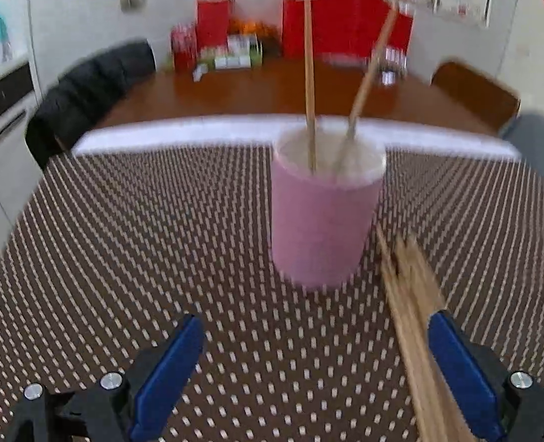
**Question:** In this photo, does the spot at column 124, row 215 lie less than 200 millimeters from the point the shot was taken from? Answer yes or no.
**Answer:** No

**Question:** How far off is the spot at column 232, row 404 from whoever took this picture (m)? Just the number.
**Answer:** 0.177

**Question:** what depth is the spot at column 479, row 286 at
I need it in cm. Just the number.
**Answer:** 24.3

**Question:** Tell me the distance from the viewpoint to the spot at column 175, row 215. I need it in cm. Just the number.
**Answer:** 31.0

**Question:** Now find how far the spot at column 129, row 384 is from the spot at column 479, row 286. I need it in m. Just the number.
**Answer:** 0.293

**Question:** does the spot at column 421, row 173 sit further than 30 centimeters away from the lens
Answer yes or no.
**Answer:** Yes

